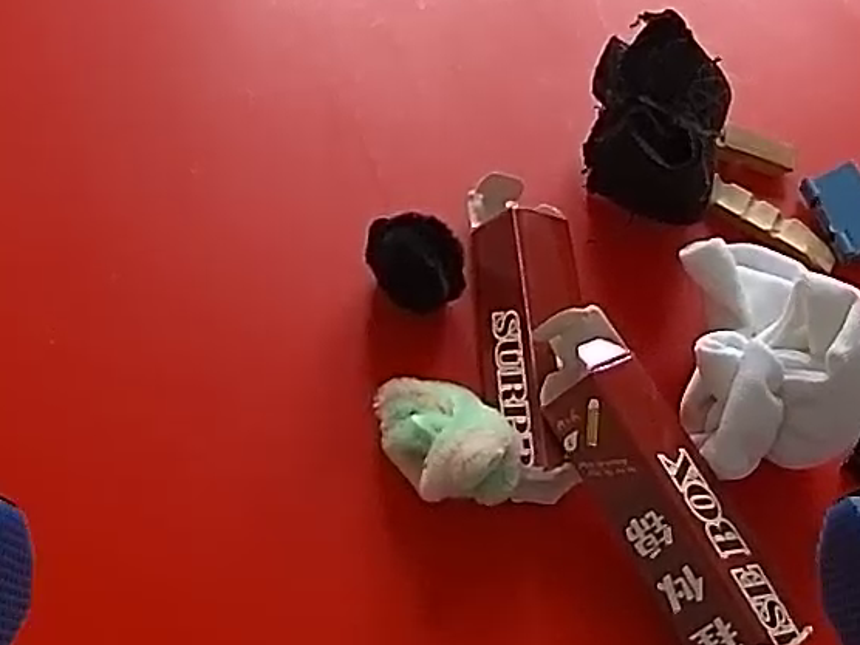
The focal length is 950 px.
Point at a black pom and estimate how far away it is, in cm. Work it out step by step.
Location: (418, 263)
Edges: (367, 263), (464, 263)
Size in the image = 464 − 367 = 97 px
True size ≈ 2.5 cm
Distance = focal length × true size ÷ size in the image = 950 × 2.5 ÷ 97 = 24.5 cm
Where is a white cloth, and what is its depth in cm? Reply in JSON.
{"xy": [788, 382], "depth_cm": 19.9}
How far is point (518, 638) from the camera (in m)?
0.195
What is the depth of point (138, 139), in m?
0.285
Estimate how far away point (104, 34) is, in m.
0.317
